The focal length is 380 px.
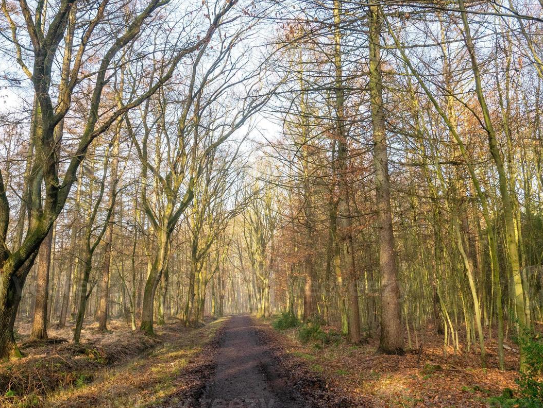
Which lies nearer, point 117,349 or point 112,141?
point 112,141

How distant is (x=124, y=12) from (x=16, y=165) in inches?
270

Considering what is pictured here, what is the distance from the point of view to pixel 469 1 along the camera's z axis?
18.0 feet

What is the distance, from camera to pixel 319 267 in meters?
25.7

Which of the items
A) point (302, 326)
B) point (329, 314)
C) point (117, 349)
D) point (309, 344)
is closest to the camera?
point (117, 349)

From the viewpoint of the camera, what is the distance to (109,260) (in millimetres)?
21891

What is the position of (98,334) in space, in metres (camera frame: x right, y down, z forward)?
(-8.93, 6.69, 19.23)

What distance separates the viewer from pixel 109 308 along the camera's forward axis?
48.1m

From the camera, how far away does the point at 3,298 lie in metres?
8.57

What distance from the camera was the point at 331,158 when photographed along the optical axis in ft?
52.0

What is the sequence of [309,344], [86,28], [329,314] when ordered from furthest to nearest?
[329,314] → [309,344] → [86,28]

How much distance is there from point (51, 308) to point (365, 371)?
25841 mm

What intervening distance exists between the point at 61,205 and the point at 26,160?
4.78 feet

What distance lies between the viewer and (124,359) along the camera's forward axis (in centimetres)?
1238

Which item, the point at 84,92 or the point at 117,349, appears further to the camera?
the point at 117,349

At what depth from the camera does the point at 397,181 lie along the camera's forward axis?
1431 centimetres

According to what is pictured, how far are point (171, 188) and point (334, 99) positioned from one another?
8.49m

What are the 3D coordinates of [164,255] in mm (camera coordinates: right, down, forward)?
(-5081, 2441, 17675)

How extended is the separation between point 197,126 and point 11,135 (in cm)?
822

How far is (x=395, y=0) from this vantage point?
14.4ft

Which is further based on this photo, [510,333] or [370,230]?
[370,230]

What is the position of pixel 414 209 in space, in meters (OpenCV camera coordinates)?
(3.92, 0.15, 10.66)

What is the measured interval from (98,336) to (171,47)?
1439 cm
